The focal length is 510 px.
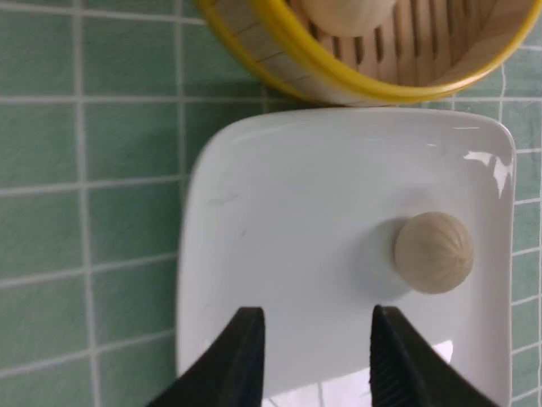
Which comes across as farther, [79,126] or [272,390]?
[272,390]

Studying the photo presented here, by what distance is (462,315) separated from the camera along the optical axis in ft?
1.188

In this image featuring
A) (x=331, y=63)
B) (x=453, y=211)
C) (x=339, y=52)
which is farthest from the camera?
(x=453, y=211)

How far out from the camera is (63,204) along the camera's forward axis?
0.247m

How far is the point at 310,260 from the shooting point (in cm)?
30.2

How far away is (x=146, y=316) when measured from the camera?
26.9 cm

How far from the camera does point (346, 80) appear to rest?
0.242 metres

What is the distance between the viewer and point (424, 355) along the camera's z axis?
0.296 feet

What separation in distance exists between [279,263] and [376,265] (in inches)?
2.77

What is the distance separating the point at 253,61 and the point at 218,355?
20.8cm

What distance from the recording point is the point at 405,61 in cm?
30.2

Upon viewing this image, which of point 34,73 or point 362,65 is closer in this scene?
point 34,73

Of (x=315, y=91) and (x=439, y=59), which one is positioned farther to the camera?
(x=439, y=59)

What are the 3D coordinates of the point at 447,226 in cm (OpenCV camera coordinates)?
(10.6, 1.4, 30.2)

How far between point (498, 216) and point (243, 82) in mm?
235

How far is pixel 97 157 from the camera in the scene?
0.253m

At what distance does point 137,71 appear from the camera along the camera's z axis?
0.847ft

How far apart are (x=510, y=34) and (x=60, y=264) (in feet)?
0.917

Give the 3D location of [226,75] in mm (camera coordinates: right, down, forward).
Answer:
(-24, -69, 279)

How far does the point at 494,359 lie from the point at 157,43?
0.326 m

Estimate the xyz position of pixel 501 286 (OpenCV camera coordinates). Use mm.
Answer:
(176, 64, 382)

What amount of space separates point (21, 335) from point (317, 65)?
18.6 centimetres

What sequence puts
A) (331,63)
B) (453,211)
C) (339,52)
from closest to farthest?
(331,63) → (339,52) → (453,211)
